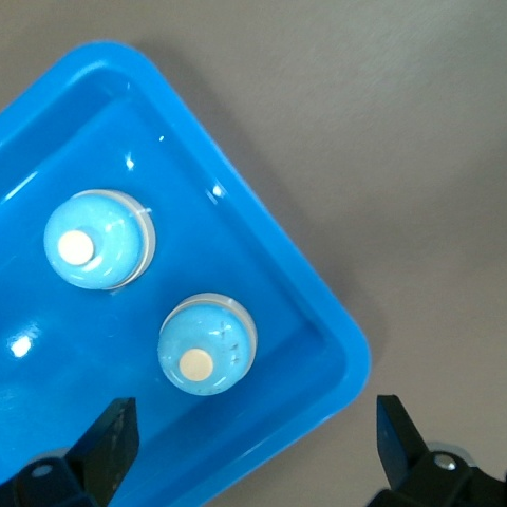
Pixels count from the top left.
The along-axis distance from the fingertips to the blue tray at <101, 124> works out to 0.114 m.
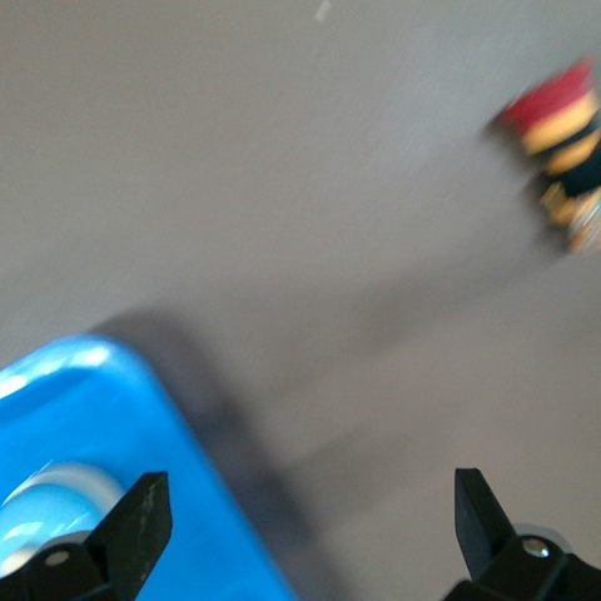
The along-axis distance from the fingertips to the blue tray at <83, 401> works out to 0.098 m.
